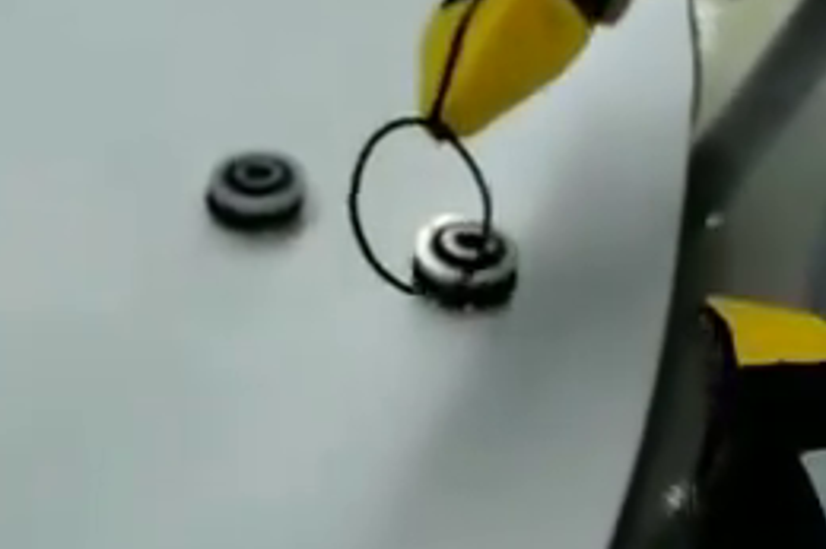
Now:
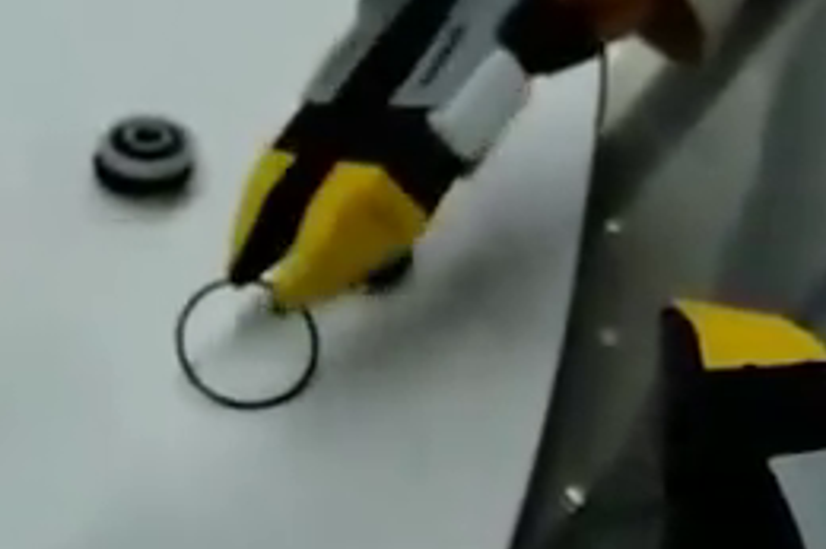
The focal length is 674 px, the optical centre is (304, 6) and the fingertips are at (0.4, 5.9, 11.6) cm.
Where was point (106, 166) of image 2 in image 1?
[218, 203]
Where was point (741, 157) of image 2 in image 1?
out of view
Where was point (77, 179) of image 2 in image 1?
[188, 217]
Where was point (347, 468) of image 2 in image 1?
[453, 485]
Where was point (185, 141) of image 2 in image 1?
[294, 174]
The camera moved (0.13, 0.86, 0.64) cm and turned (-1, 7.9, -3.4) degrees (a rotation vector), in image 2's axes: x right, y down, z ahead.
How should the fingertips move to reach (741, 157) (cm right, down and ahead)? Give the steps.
In image 1: out of view, so can't triangulate
Depth ≈ 25.9 cm
Right of the camera ≈ 20.2 cm
Down from the camera ≈ 7.0 cm
From the fingertips = (right, down, depth) - fingertips = (20.2, 7.0, 25.9) - (0.4, 5.9, 11.6) = (19.8, 1.1, 14.3) cm
If I closed now, would that point be between the fingertips? no
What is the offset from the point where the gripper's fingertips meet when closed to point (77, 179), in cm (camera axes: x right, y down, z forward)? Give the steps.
In image 1: (188, 217)
Lens distortion: too large to triangulate
Depth ≈ 27.0 cm
Right of the camera ≈ -9.7 cm
Down from the camera ≈ 7.4 cm
From the fingertips = (right, down, depth) - fingertips = (-9.7, 7.4, 27.0) - (0.4, 5.9, 11.6) = (-10.1, 1.5, 15.4) cm
If I closed now, would that point be between the fingertips? no
